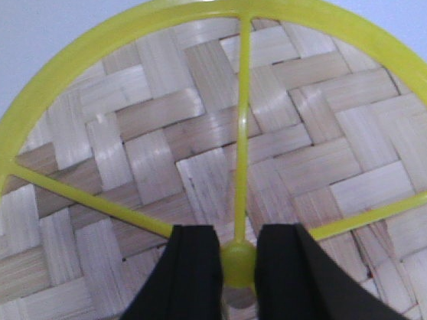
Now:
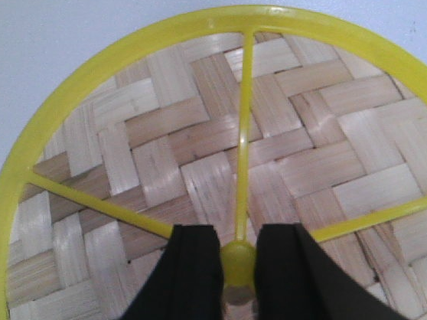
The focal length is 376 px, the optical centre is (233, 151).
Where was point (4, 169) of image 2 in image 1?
out of view
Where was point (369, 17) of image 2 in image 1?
hidden
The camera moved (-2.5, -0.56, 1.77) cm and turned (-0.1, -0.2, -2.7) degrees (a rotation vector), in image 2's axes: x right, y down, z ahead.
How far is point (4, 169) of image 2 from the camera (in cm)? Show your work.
In image 1: out of view, so can't triangulate
Estimated depth ≈ 15.6 cm
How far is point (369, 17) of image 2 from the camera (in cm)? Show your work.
In image 1: hidden, so can't triangulate
Estimated depth ≈ 29.5 cm
